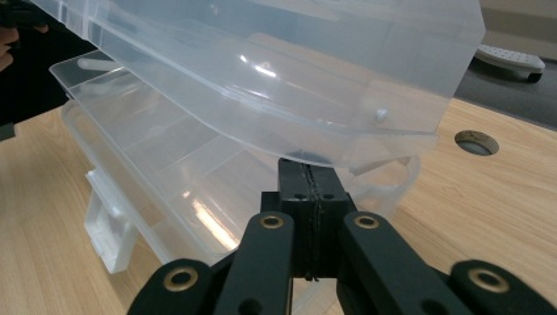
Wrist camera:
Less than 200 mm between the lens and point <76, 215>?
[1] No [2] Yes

[1] No

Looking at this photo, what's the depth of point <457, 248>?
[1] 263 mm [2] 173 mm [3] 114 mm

[1] 263 mm

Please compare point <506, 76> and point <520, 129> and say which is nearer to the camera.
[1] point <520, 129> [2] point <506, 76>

[1] point <520, 129>

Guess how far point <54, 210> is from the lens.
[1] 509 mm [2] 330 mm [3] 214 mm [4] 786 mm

[2] 330 mm

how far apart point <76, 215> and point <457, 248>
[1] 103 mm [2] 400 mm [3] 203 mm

[2] 400 mm

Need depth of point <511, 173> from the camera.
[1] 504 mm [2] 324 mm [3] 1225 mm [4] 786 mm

[2] 324 mm

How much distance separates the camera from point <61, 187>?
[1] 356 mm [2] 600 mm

[1] 356 mm

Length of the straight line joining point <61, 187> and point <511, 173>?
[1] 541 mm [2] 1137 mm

[1] 541 mm

